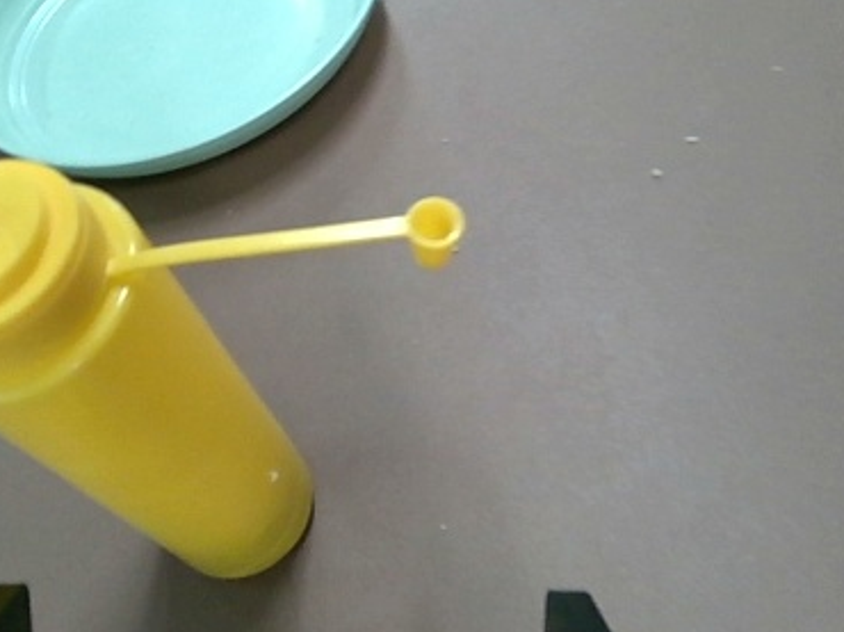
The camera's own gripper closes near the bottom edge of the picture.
[request] Is the mint-green plate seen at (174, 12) less than 22 cm from where the fingers end?
[reply] no
[request] Quick one: is the bottle leftward of the tool tip?
[reply] yes
[request] For the bottle, give the up-or-down offset from the gripper's boresight in the wrist image.
[reply] up: 4.5 cm
